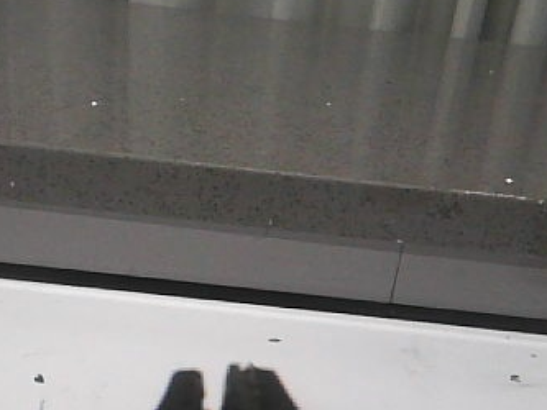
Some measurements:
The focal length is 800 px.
<question>Judging by depth only, is point (500, 289) nearer to the viewer than point (30, 363)? Return a boolean.</question>
<answer>False</answer>
<question>Estimate the true distance between point (454, 371) and point (266, 143). [mm] Number only.</question>
<answer>197</answer>
<question>distance from camera to point (454, 371)? [mm] Number only.</question>
<answer>491</answer>
<question>Work out how far point (312, 240) is from the camera's viewpoint. [mm] Number only.</question>
<answer>524</answer>
<question>What depth would a depth sensor at the camera report for point (266, 143)? [mm] Number only.</question>
<answer>563</answer>
<question>Can you tell how far point (335, 317) is from the camera? [mm] Number only.</question>
<answer>536</answer>
